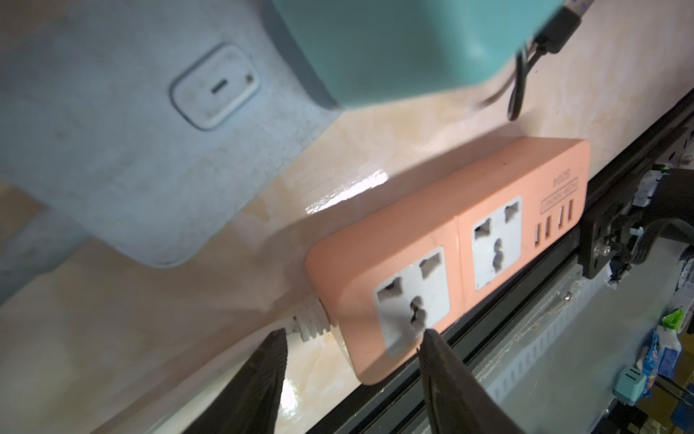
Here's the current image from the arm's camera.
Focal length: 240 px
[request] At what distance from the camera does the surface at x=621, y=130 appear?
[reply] The surface at x=621, y=130 lies at roughly 21.5 cm from the camera.
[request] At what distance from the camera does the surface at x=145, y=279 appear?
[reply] The surface at x=145, y=279 lies at roughly 7.7 cm from the camera.
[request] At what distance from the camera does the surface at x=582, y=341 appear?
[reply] The surface at x=582, y=341 lies at roughly 28.6 cm from the camera.
